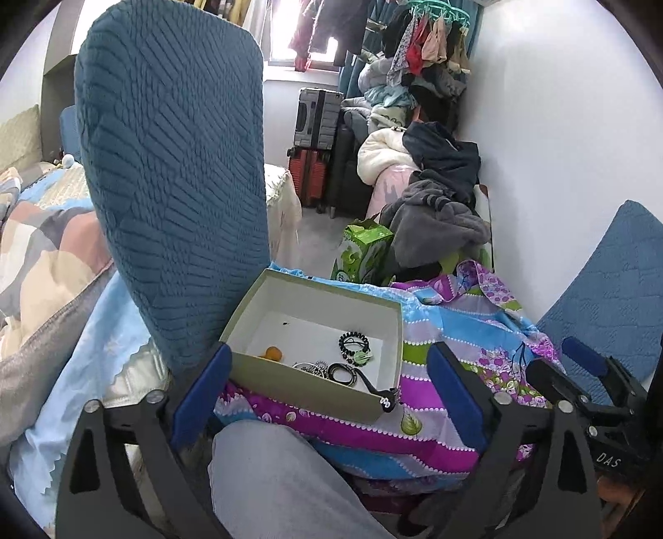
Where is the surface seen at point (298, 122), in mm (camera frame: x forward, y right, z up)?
(1375, -183, 931)

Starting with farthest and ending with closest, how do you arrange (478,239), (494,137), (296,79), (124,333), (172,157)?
(296,79) > (494,137) > (478,239) > (124,333) > (172,157)

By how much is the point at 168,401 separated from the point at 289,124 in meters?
2.27

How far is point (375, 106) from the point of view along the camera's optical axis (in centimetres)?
127.8

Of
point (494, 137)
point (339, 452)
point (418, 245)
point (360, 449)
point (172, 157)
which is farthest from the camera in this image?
point (494, 137)

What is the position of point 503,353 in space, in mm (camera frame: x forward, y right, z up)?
(497, 430, -196)

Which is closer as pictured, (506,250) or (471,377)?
(471,377)

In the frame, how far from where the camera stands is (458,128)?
4.205 feet

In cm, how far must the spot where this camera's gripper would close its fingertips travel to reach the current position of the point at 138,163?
19.6

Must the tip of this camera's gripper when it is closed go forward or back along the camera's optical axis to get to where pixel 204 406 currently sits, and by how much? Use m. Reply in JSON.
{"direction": "back", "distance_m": 0.048}

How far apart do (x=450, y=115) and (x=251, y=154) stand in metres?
1.39

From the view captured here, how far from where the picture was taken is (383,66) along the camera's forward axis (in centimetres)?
111.9

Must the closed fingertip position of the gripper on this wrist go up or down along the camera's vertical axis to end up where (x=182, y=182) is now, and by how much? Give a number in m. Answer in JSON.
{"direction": "up", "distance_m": 0.129}

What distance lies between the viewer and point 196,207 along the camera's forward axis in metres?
0.26

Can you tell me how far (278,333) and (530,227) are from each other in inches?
35.19

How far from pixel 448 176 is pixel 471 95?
810 mm

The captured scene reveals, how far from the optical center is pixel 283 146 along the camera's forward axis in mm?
2033

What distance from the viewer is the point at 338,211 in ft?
5.60

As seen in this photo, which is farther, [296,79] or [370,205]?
[296,79]

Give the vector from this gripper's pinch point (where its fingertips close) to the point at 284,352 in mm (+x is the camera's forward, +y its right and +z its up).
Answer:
(299, -77, -105)

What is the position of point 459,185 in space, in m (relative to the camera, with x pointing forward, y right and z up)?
(0.850, 0.505, 0.337)

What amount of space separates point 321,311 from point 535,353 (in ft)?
1.84

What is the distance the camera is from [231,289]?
388 mm

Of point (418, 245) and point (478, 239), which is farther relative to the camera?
point (418, 245)

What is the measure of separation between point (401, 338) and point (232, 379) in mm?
264

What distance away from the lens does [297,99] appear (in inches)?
68.31

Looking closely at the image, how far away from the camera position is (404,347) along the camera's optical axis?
0.47 m
